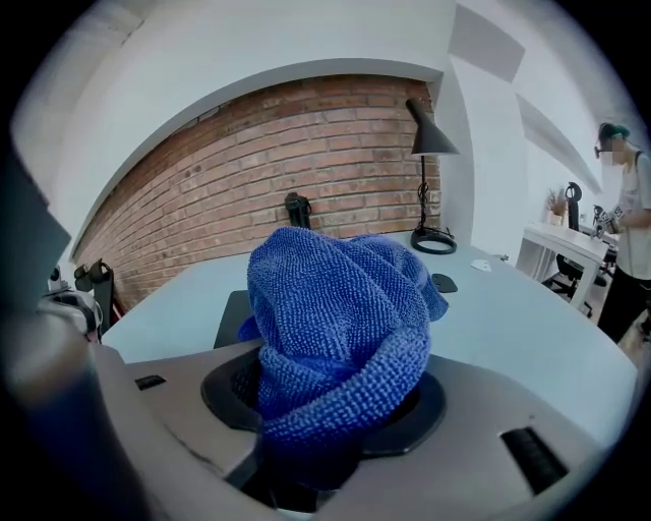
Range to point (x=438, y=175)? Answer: ~530 millimetres
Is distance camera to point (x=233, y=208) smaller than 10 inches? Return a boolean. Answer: false
